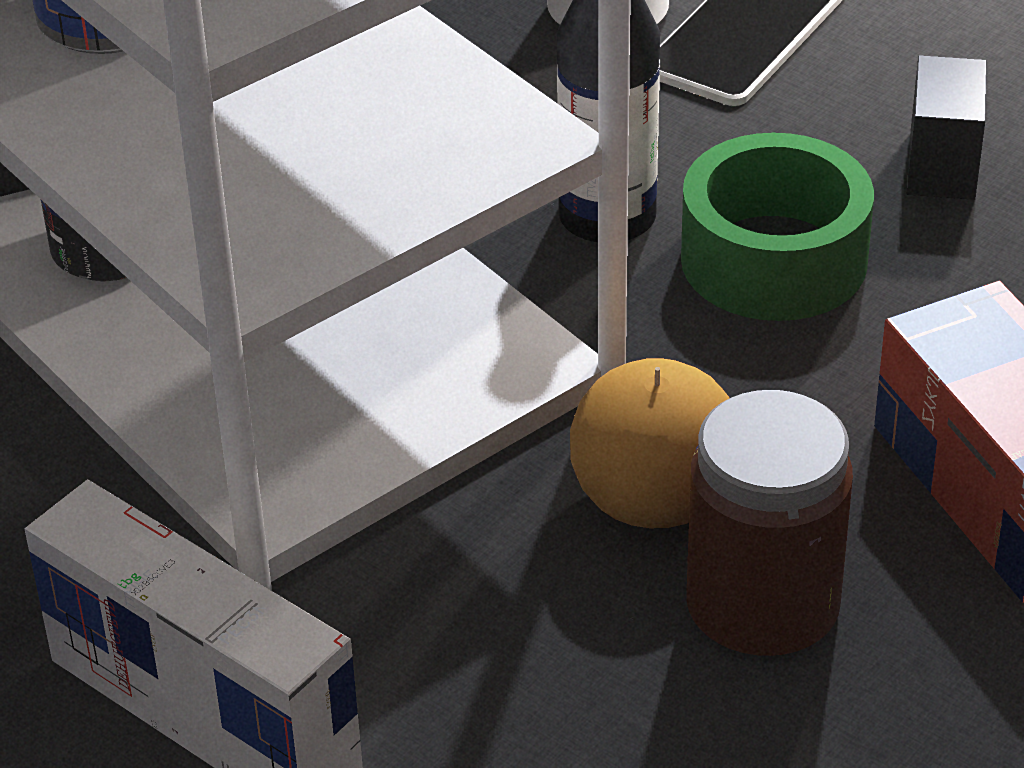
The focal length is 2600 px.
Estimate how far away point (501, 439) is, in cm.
130.3
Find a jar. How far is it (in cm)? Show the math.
Location: (768, 522)
Endpoints: (762, 655), (776, 390)
Size in pixels = sqrt((776 - 762)^2 + (655 - 390)^2) = 265 px
Actual size: about 12.4 cm
Depth = focal length * actual size / size in pixels = 2600 * 12.4 / 265 = 121.7 cm
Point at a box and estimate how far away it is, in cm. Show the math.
Location: (191, 640)
Endpoints: (29, 549), (360, 750)
Size in pixels = sqrt((360 - 29)^2 + (750 - 549)^2) = 387 px
Actual size: about 17.3 cm
Depth = focal length * actual size / size in pixels = 2600 * 17.3 / 387 = 116.2 cm
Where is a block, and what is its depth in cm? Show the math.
Location: (947, 127)
Endpoints: (942, 196), (952, 58)
Size in pixels = sqrt((952 - 942)^2 + (196 - 58)^2) = 138 px
Actual size: about 7.7 cm
Depth = focal length * actual size / size in pixels = 2600 * 7.7 / 138 = 145.1 cm
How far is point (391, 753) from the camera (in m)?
1.164
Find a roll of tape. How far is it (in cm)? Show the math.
Location: (776, 261)
Endpoints: (682, 222), (870, 231)
Size in pixels = sqrt((870 - 682)^2 + (231 - 222)^2) = 188 px
Actual size: about 9.9 cm
Depth = focal length * actual size / size in pixels = 2600 * 9.9 / 188 = 136.9 cm
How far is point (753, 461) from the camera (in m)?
1.140
